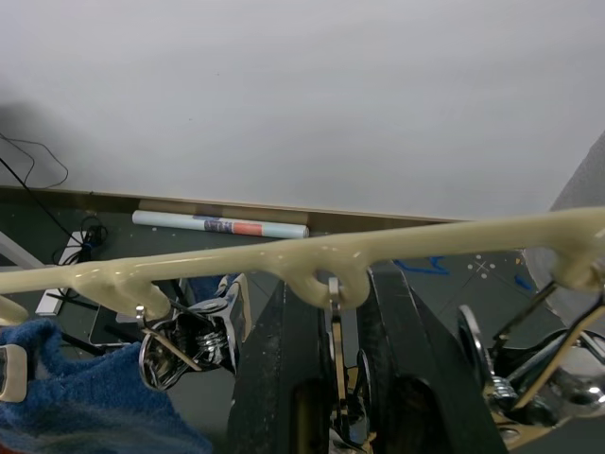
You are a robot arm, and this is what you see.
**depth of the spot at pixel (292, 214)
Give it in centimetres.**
111.7 centimetres, roughly.

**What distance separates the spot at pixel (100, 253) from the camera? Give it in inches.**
That's 46.0 inches.

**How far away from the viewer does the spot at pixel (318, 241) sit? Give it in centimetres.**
6.8 centimetres from the camera.

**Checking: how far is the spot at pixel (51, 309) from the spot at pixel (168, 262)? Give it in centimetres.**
approx 116.9 centimetres

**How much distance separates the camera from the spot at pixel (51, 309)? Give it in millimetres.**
Around 1004 millimetres.

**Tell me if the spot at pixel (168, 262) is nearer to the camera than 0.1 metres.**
Yes.

